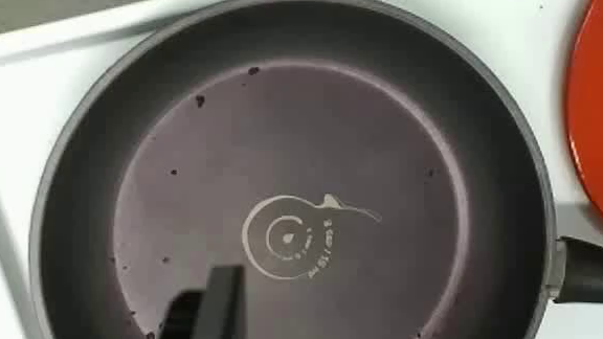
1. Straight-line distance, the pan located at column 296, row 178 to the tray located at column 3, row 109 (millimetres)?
185
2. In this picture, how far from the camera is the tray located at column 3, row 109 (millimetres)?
472
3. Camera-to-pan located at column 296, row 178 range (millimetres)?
499
